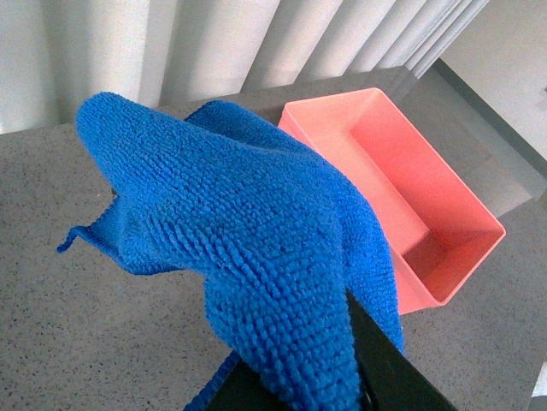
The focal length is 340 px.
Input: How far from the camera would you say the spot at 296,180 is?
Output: 9.2 cm
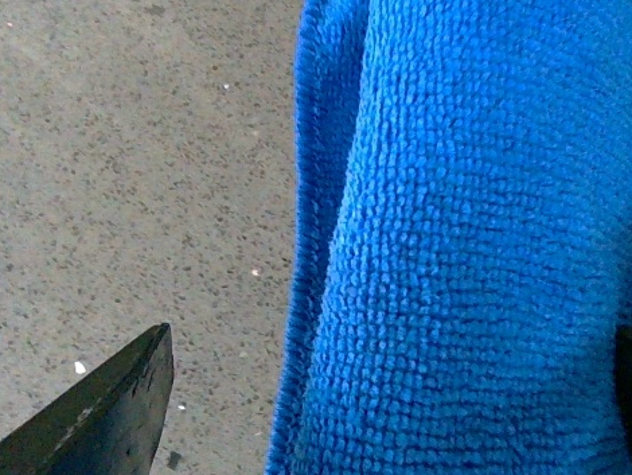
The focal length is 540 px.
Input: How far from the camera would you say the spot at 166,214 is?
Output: 28.1 cm
